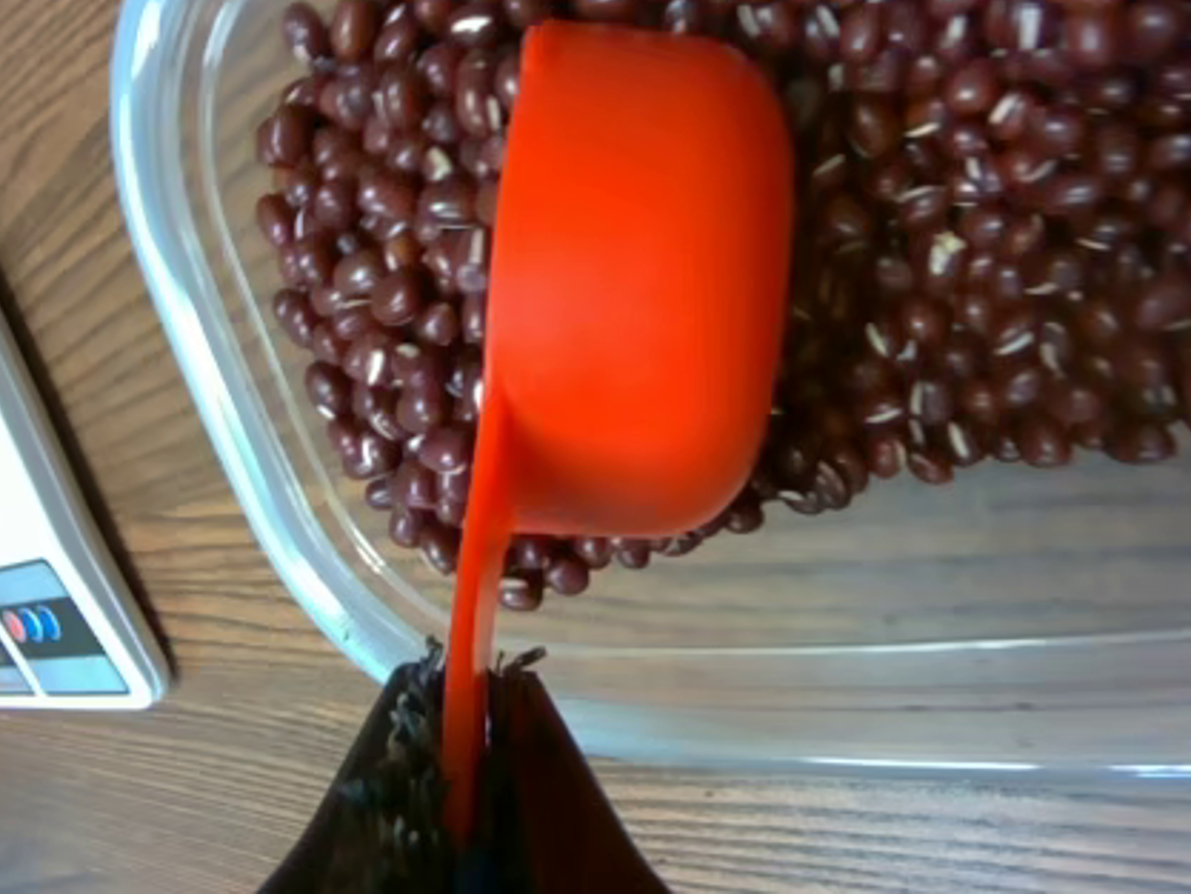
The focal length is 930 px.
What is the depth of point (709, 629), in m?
0.191
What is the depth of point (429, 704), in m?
0.081
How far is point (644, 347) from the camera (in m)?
0.094
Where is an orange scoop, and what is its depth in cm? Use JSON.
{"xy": [646, 212], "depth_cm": 9.3}
